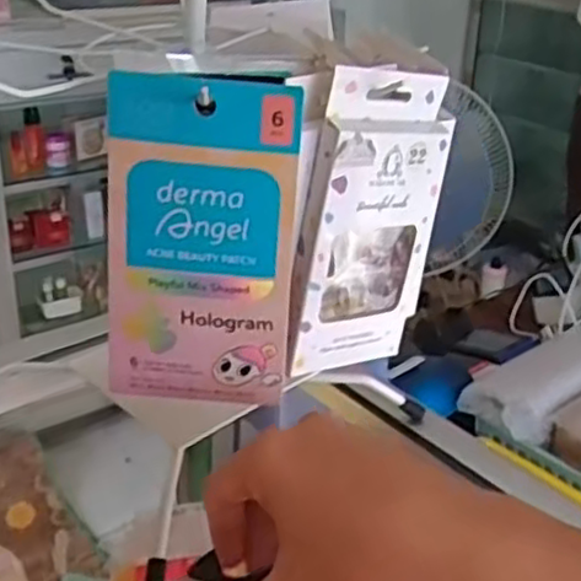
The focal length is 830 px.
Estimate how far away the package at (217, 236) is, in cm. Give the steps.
Opposite edges: (206, 77), (187, 398)
Real size ≈ 13.8 cm
Apparent size = sqrt((206 - 187)^2 + (398 - 77)^2) = 322 px
Distance = focal length * real size / apparent size = 830 * 13.8 / 322 = 35.6 cm
